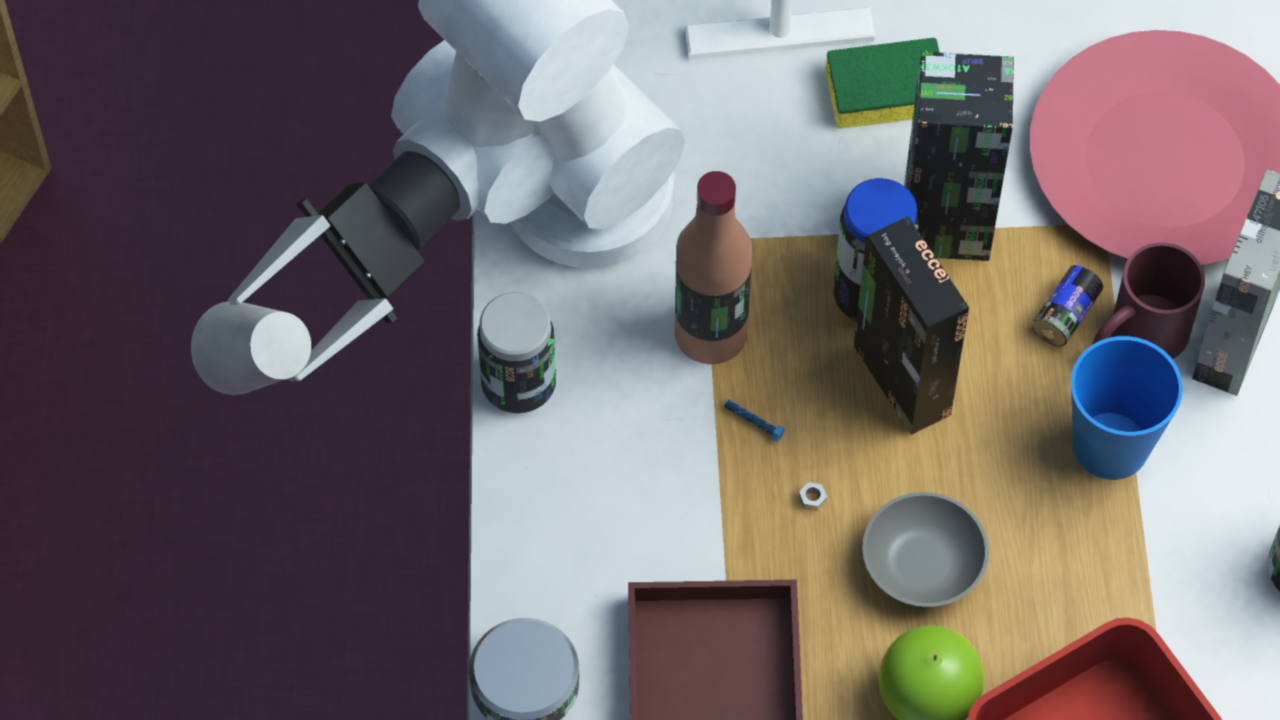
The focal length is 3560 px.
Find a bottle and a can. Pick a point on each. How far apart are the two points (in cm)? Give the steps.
Bottle: at (713, 275), depth ≈ 278.2 cm
Can: at (524, 671), depth ≈ 274.2 cm
Offset in the image plane ≈ 33.9 cm
Depth offset = 278.2 - 274.2 = 4.0 cm
Total distance = √(offset in the image plane² + depth offset²) = √(33.9² + 4.0²) = 34.1 cm
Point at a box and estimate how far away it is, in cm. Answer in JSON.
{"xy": [910, 325], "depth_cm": 275.2}
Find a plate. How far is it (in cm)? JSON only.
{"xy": [1157, 141], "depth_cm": 300.4}
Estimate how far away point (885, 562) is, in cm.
281.6
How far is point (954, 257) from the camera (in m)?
2.951
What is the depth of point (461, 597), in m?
3.710
